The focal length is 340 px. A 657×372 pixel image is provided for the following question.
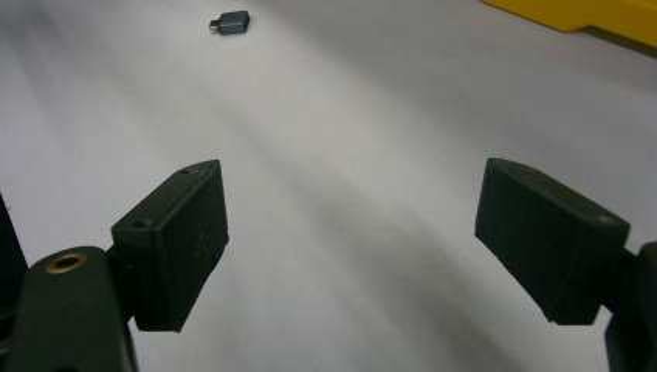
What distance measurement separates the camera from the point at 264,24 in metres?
0.22

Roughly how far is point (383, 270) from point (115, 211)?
13.6 cm

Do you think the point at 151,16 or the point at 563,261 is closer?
the point at 563,261

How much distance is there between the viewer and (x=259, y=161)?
0.17m

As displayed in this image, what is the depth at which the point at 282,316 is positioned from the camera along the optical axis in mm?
128

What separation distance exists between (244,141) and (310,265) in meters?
0.08

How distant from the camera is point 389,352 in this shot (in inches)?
4.50

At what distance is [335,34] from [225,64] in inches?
2.73

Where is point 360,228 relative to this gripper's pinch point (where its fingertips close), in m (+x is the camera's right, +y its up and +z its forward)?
(0.004, -0.011, 0.026)

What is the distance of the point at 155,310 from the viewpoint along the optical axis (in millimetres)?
72

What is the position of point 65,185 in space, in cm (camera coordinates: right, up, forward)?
(-14.6, 0.0, 18.6)

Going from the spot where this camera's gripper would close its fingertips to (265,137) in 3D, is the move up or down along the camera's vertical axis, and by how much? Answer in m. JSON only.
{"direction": "up", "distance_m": 0.031}

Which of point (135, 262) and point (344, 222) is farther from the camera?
point (344, 222)

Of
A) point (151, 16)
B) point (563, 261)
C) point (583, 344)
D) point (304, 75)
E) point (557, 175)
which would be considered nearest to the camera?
point (563, 261)

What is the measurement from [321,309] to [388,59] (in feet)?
0.43

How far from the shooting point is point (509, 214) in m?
0.08

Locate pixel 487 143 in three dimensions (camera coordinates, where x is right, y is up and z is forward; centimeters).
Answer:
(6.8, 1.8, 14.4)

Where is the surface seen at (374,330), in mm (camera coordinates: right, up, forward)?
(16, -51, 119)

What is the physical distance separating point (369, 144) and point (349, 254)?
5.3 cm

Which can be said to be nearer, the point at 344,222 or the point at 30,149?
the point at 344,222

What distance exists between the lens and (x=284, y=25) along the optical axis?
0.21 m

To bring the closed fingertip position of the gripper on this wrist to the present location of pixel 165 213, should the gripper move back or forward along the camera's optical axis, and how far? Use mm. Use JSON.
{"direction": "back", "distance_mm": 41}

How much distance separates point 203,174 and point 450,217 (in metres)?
0.09

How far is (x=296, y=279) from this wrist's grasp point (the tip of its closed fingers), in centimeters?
4.3

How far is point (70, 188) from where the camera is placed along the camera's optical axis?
18.4cm

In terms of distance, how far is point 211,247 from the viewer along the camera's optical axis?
0.09 m

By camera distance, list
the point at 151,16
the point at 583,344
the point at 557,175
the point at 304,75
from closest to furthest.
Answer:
the point at 583,344
the point at 557,175
the point at 304,75
the point at 151,16
